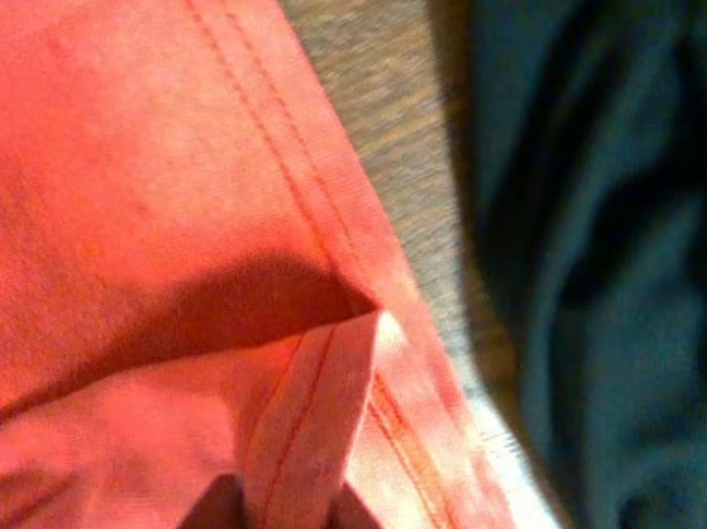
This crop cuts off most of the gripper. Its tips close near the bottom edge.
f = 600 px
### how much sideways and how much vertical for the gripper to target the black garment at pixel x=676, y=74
right by 74 mm, then up by 61 mm

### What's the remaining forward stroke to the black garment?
46 mm

